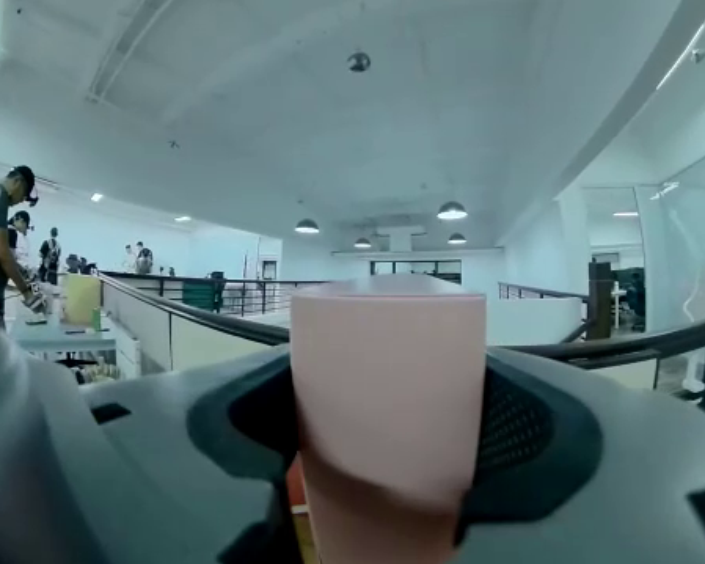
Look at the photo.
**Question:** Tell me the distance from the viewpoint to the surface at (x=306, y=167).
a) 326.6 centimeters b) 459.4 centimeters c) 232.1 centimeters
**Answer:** b)

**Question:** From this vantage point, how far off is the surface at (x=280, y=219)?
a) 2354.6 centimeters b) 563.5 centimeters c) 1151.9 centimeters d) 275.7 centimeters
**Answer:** b)

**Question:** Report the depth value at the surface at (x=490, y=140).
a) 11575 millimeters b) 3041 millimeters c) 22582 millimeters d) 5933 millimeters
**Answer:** b)

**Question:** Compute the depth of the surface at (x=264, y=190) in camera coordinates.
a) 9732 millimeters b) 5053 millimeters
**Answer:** b)

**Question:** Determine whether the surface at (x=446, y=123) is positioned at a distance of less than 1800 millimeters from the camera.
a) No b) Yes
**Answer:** a)

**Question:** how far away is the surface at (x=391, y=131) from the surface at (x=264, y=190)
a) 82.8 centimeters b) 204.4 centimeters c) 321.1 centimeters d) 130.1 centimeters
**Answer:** c)

